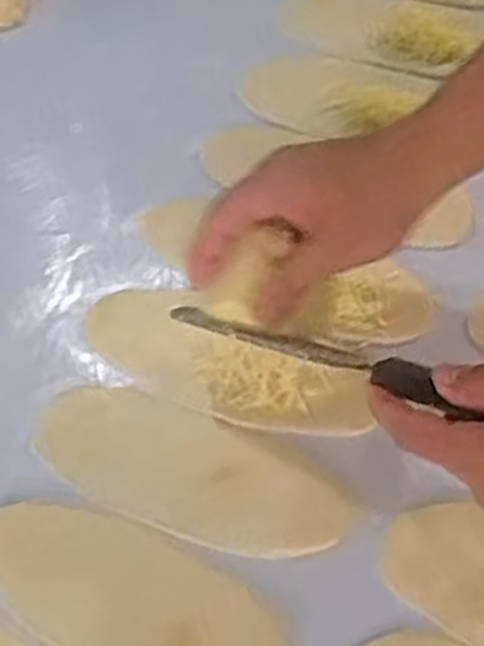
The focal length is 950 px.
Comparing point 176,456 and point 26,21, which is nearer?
point 176,456

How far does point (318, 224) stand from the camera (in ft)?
1.647

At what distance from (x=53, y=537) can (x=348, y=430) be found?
0.178 m

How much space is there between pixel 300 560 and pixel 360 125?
315 mm

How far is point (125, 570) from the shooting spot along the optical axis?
523 mm

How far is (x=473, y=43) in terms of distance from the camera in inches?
27.62

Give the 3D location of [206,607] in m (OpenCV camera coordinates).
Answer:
(-0.019, 0.151, 0.508)

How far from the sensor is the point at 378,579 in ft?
1.659

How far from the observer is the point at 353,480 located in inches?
21.06

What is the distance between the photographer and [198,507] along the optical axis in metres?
0.539

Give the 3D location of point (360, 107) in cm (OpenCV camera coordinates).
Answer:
(8.5, -15.6, 67.6)

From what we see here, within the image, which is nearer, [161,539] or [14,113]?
[161,539]

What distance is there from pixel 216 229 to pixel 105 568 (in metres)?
0.196

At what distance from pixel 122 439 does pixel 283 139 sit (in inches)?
9.98

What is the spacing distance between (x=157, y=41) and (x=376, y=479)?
419 millimetres

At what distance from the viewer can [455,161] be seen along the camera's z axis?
48.6cm

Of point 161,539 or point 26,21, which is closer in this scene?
point 161,539

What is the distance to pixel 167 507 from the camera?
1.776 ft

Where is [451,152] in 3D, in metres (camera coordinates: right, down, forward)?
(0.108, -0.088, 0.484)

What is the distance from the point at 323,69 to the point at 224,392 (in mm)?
274

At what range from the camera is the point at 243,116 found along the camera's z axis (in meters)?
0.690
